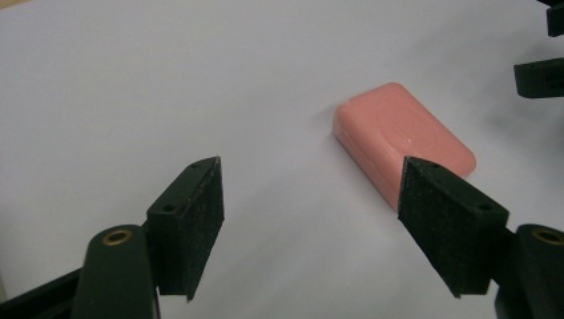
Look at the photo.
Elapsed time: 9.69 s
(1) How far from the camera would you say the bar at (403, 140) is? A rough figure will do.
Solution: It's about 17 cm away.
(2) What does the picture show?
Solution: A pink bar of soap lies on a plain white surface, with dark gripper fingers in the foreground.
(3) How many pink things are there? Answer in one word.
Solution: One
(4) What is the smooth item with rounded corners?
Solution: A bar of soap
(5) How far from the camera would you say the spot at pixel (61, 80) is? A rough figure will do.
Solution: Estimated at 22 cm.
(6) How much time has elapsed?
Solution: 9.69 s
